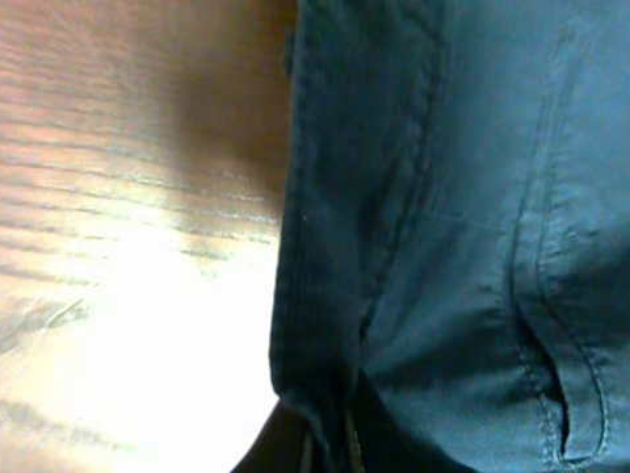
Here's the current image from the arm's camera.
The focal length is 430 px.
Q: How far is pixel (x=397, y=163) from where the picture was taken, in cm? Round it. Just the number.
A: 16
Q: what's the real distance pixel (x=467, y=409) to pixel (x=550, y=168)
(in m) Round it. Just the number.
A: 0.11
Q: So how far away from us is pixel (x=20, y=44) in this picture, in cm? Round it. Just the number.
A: 13
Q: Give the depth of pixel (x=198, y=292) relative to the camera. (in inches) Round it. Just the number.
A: 6
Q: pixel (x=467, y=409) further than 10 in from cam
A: no
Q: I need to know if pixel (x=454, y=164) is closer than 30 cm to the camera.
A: yes
